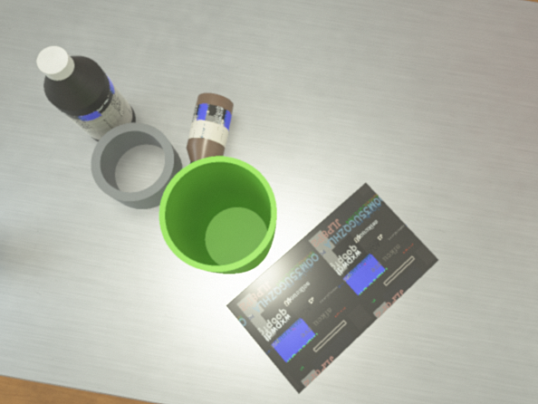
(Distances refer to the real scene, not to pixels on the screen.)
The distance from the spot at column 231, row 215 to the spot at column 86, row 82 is 21.7 cm.
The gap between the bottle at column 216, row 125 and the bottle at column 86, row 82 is 8.0 cm.
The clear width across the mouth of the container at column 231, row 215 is 9.1 cm.
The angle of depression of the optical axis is 78 deg.
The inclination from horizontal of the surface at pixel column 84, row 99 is 57 deg.
